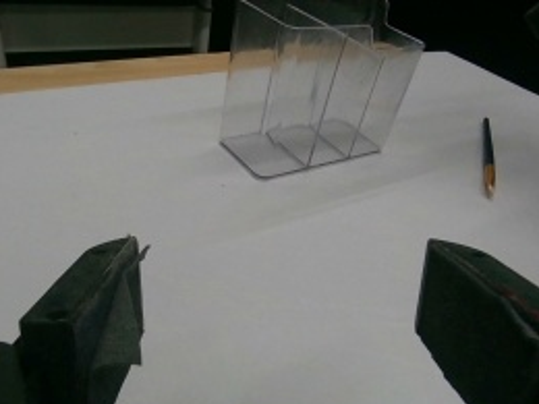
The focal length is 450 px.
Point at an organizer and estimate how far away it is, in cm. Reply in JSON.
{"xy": [316, 94], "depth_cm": 28.7}
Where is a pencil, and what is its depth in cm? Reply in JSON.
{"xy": [488, 156], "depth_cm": 38.2}
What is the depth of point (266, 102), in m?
0.298
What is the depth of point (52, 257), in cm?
23.2
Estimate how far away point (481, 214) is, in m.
0.326
